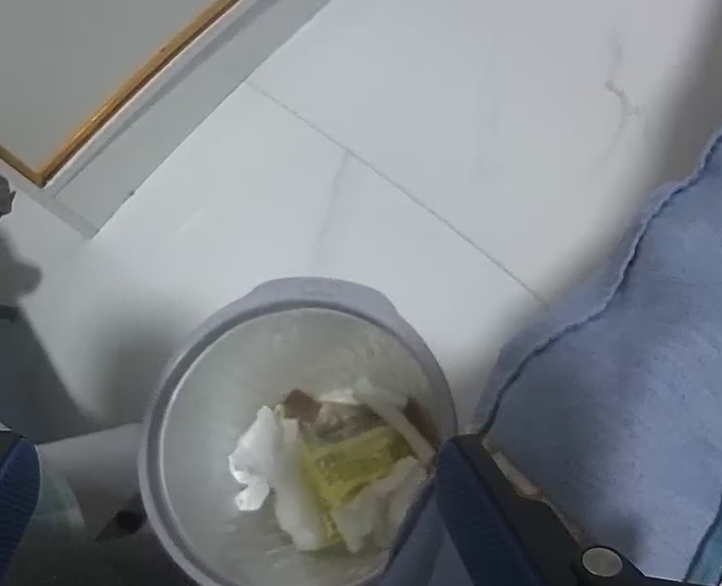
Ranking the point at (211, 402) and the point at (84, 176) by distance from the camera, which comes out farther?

I'd go with the point at (84, 176).

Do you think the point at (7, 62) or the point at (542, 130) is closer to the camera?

The point at (7, 62), it seems.

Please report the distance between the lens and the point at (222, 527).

41.8 centimeters from the camera.

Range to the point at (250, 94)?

Close to 74.1 centimeters.

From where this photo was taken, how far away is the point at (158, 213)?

Maybe 71.2 centimeters.

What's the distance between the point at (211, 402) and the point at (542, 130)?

Roughly 48.2 centimeters.

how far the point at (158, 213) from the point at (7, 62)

They're about 28.8 centimeters apart.

